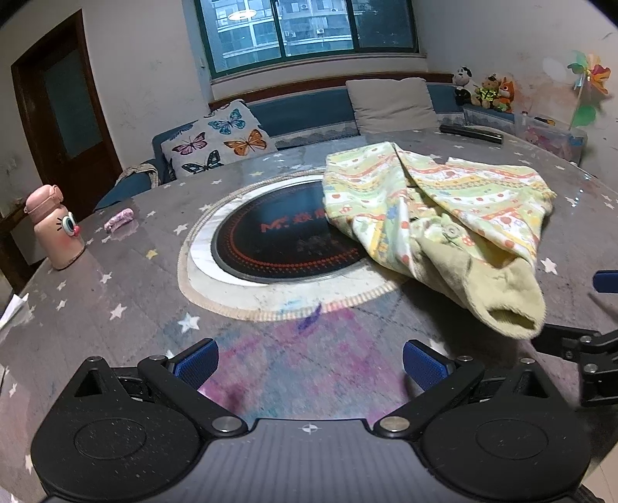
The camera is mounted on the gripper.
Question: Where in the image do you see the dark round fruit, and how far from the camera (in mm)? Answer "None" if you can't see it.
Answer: None

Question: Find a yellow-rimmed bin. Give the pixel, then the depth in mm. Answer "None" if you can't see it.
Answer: None

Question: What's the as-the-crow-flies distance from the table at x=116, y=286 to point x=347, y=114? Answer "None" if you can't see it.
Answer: Roughly 1865 millimeters in a straight line.

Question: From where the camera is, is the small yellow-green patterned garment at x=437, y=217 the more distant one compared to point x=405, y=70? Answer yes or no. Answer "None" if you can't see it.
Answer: no

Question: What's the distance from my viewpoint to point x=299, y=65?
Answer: 2019 millimeters or so.

